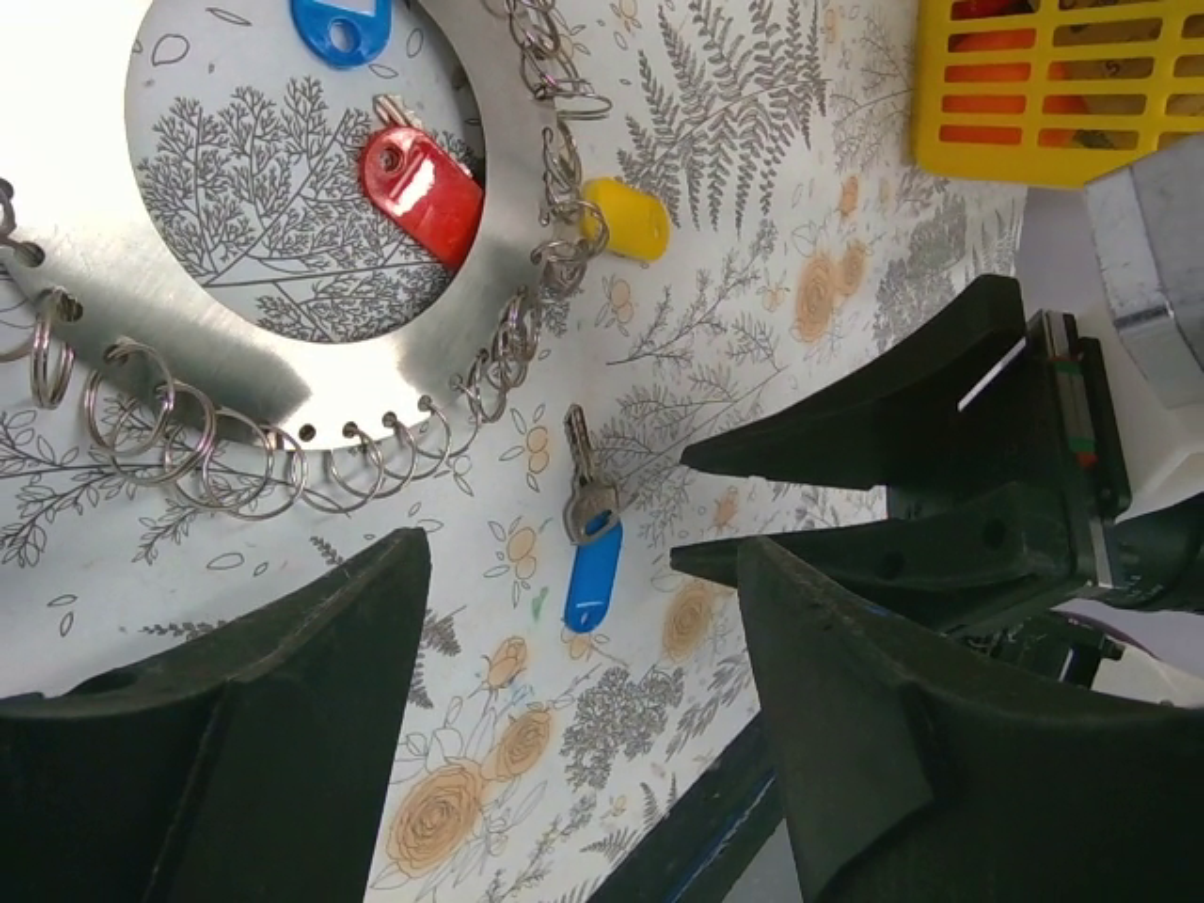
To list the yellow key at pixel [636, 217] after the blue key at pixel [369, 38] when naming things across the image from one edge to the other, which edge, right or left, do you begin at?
Left

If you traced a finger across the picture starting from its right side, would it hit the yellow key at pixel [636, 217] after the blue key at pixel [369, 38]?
No

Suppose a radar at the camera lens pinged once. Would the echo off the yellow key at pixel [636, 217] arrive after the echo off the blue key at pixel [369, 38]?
Yes

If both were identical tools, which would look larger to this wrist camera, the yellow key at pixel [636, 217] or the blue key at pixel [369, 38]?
The blue key

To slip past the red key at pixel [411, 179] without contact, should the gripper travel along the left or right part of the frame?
Right

